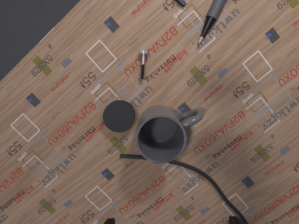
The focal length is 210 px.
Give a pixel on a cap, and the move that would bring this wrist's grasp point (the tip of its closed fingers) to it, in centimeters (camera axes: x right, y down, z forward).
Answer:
[119, 116], offset (-6.2, -6.3, 19.8)

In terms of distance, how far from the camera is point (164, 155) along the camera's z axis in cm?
30.2

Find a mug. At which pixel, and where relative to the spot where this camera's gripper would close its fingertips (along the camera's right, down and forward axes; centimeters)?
(163,133), offset (1.0, -3.4, 21.7)

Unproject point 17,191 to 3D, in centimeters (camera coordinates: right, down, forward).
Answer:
(-23.8, 14.3, 37.5)

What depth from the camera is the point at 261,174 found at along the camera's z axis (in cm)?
37.2

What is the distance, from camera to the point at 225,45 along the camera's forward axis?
328 millimetres

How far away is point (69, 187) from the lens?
374mm

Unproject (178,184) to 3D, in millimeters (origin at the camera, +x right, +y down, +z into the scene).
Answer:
(52, 131, 374)

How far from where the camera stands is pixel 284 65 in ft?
1.099

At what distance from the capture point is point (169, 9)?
1.042 feet

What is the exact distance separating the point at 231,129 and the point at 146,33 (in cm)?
21.1

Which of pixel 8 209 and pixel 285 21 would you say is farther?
pixel 8 209

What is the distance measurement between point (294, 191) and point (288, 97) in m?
0.176

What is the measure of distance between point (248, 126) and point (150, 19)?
0.785ft

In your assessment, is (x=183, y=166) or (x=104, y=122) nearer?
(x=104, y=122)

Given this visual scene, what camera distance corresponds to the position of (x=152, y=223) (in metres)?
0.389

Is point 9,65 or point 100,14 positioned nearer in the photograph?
point 100,14

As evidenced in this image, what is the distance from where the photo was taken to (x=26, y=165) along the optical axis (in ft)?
1.199

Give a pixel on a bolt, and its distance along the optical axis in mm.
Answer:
(143,62), 323 mm

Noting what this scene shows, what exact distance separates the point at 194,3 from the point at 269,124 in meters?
0.232
